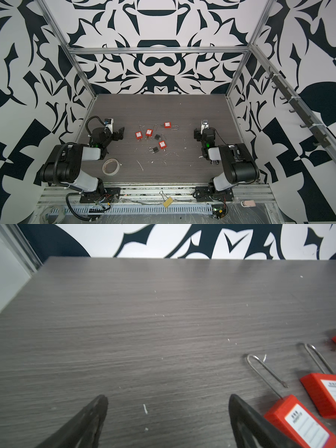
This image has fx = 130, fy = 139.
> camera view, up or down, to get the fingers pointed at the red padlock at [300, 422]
down
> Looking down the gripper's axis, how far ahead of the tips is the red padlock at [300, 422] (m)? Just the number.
0.013
